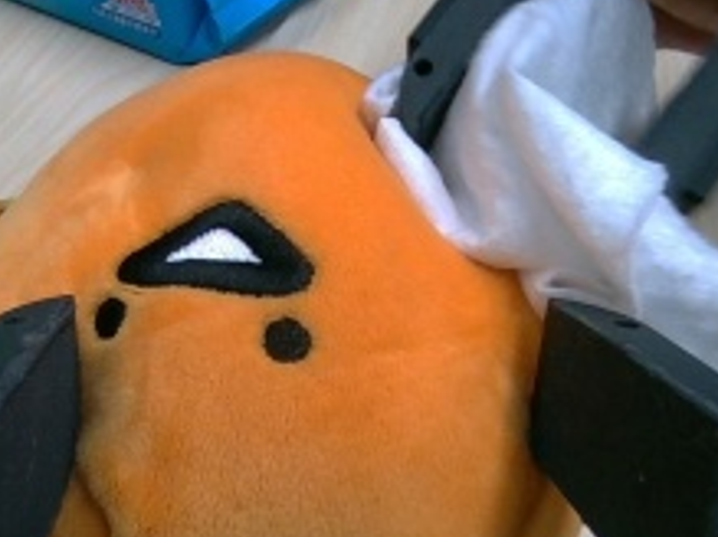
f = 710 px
> What's the camera depth reading for point column 434, row 44? Answer in inches.
Roughly 5.5in.
> How much distance separates the camera from the toy seen at column 257, row 446? Answer in inches.
The camera is 3.2in from the toy seen at column 257, row 446.
> Point column 578, row 135 vs point column 168, row 335, which is nearer the lens?
Going with point column 168, row 335.
> Next, the distance between point column 431, row 466 and the toy seen at column 257, row 446. Answer in inches.
Roughly 0.8in.
> Find the depth of point column 431, row 466. Answer in inches.
3.3in.
